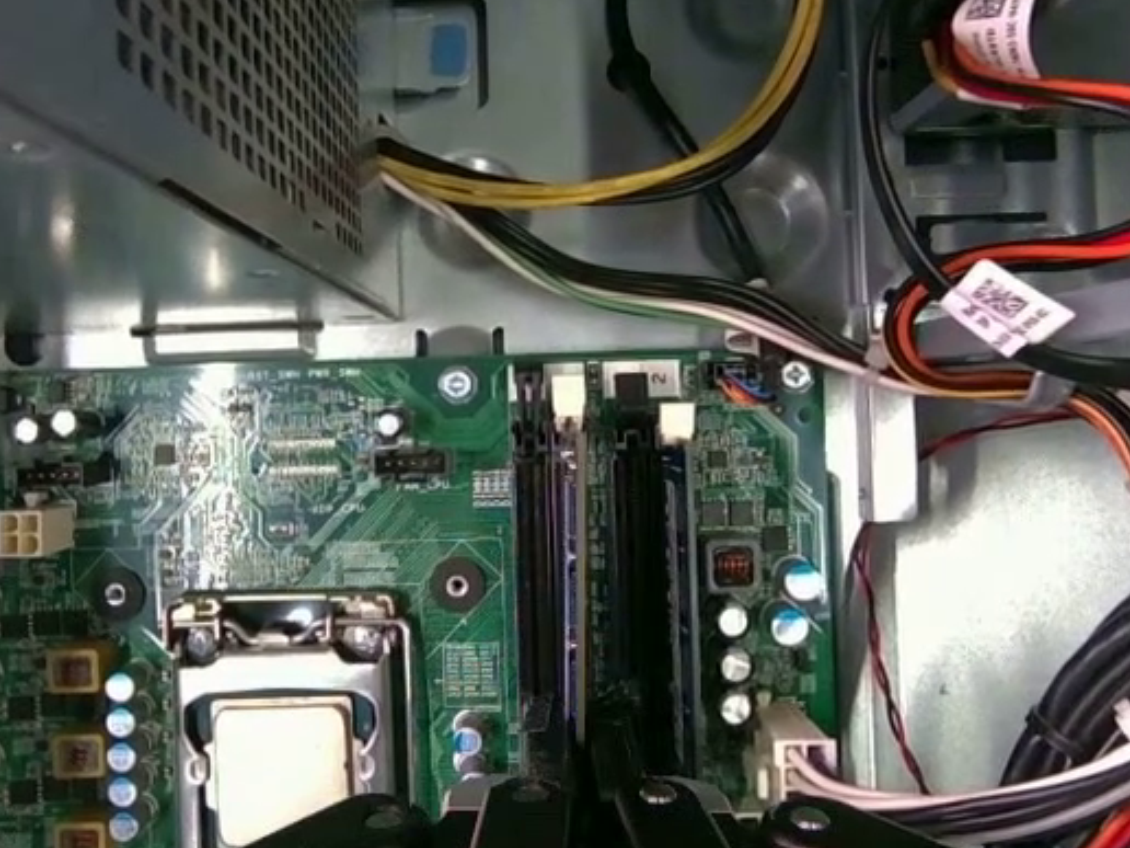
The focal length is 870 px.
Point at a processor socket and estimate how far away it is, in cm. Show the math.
Location: (285, 761)
Edges: (181, 732), (411, 715)
Size in pixels = √((411 - 181)² + (732 - 715)²) = 231 px
True size ≈ 4.9 cm
Distance = focal length · true size / size in pixels = 870 · 4.9 / 231 = 18.5 cm
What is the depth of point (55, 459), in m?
0.19
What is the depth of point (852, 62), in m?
0.19
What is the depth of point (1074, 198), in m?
0.19
